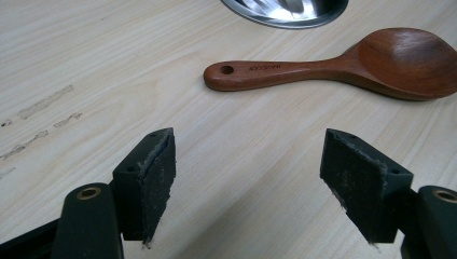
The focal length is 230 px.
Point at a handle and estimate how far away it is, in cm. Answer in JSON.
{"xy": [231, 76], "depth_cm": 17.2}
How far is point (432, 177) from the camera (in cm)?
15.8
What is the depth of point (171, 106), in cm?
17.2
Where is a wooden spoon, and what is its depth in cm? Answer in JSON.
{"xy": [400, 63], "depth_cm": 19.8}
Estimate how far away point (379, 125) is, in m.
0.175
